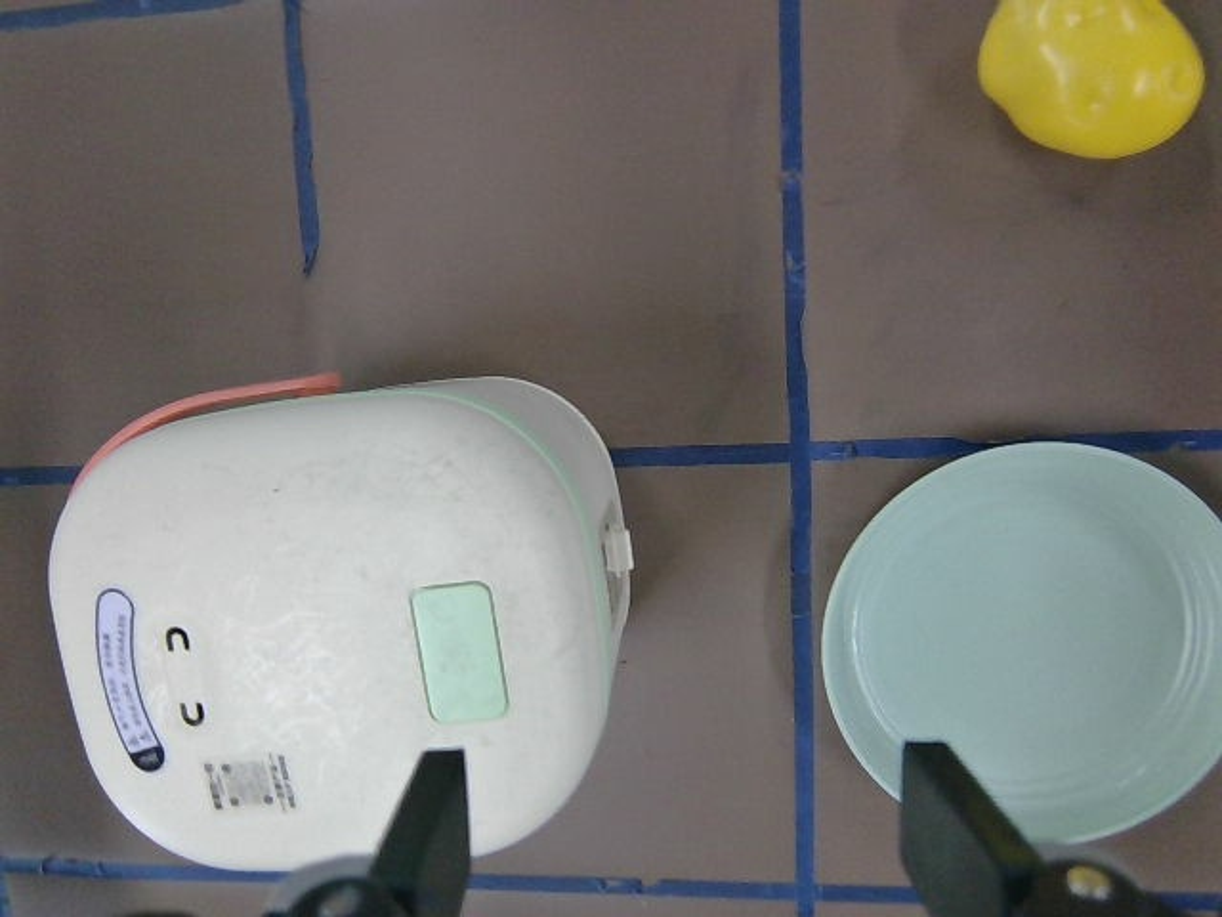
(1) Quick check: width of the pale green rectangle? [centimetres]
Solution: ~2.6 centimeters
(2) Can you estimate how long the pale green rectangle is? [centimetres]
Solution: ~4.5 centimeters
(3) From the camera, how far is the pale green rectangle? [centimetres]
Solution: ~27.9 centimeters
